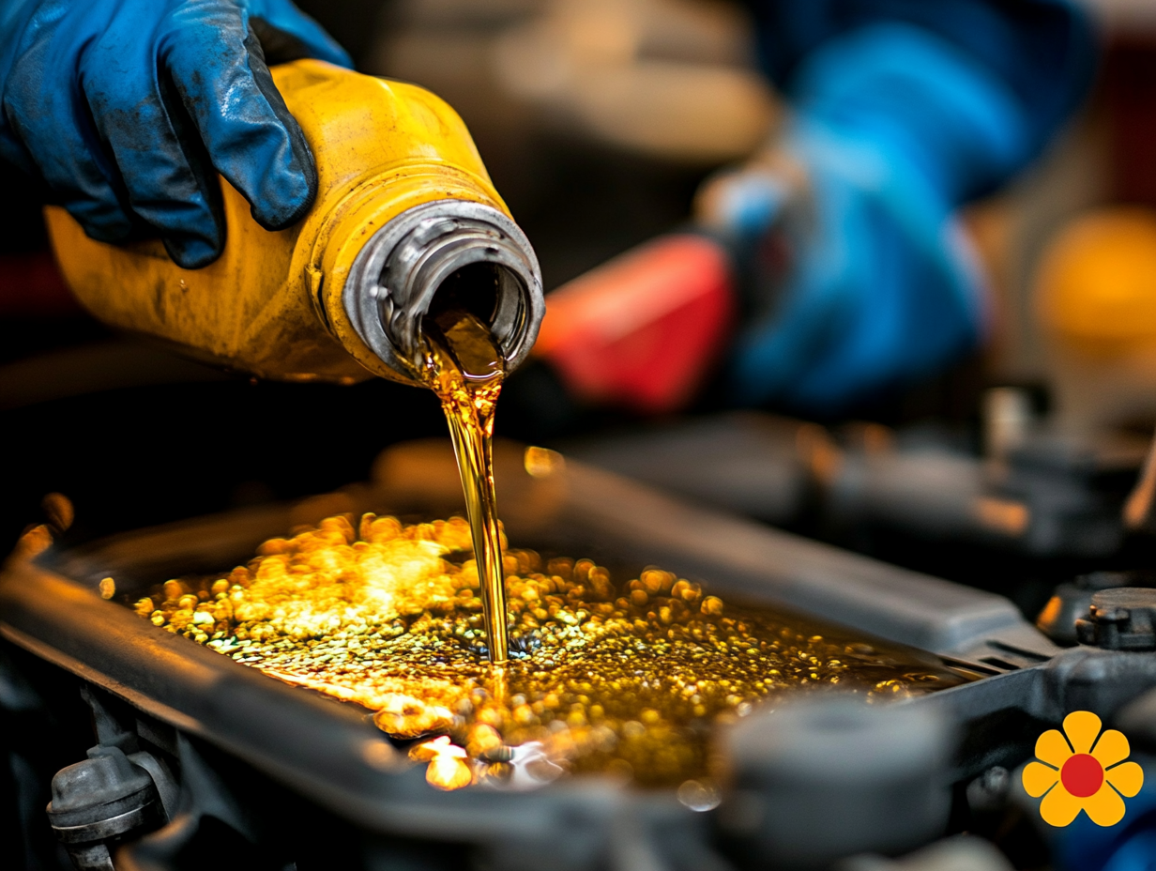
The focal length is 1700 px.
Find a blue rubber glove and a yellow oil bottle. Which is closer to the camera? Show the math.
Blue rubber glove: pixel (867, 219), depth ≈ 100.7 cm
Yellow oil bottle: pixel (338, 254), depth ≈ 47.9 cm
Depths: 47.9 < 100.7
Closer: yellow oil bottle
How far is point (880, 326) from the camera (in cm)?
102.7
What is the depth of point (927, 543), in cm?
67.2
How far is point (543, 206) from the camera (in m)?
1.05
